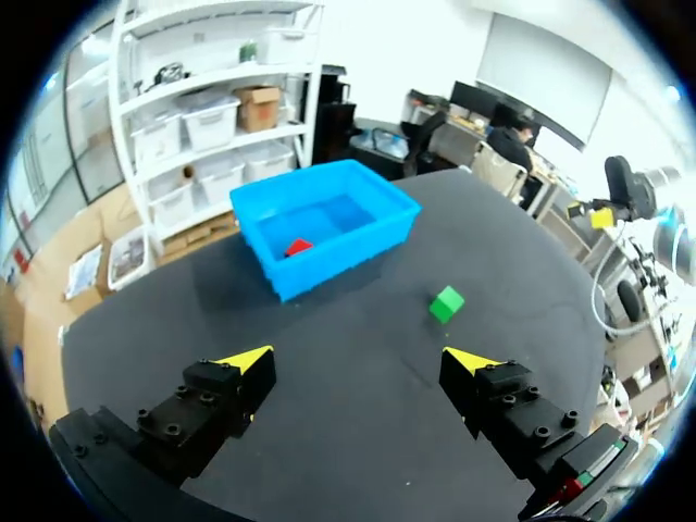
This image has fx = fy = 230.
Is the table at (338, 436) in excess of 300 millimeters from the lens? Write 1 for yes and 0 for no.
0
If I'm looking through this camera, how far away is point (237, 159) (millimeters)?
1199 millimeters
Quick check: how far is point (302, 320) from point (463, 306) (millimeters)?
222 millimeters
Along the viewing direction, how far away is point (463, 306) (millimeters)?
304 millimeters
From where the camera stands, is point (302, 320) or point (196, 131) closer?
point (302, 320)
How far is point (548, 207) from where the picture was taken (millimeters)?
1722 millimeters
